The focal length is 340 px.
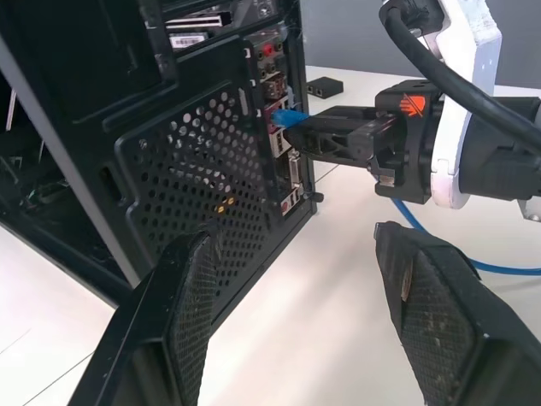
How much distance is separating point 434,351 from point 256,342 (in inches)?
8.00

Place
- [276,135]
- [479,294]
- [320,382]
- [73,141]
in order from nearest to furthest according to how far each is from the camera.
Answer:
[479,294] < [73,141] < [320,382] < [276,135]

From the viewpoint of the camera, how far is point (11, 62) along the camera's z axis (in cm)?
11.9

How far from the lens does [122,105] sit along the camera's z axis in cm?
15.4

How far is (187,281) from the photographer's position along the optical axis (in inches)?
2.73

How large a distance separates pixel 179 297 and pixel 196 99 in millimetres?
142

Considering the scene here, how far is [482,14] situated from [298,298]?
0.220 m

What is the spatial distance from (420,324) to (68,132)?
145 mm

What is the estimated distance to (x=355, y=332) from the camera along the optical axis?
9.64 inches

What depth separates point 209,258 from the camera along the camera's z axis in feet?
0.292

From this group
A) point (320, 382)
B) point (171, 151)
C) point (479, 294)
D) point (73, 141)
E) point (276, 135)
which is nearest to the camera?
point (479, 294)

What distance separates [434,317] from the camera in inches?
2.63

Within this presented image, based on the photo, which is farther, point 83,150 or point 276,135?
point 276,135

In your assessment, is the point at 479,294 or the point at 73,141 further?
the point at 73,141

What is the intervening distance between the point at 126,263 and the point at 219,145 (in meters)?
0.087

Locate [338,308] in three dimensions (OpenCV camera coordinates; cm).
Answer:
(5.4, 8.3, 26.4)

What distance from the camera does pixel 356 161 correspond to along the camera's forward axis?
182 millimetres

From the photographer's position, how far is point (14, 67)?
12.0 cm

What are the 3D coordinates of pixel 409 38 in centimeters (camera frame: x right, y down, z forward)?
(4.9, -5.8, 11.7)

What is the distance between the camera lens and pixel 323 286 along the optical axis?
0.283m

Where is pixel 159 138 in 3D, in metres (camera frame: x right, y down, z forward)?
(-0.057, -0.033, 0.173)

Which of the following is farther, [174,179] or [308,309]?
[308,309]

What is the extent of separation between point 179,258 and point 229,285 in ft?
0.629
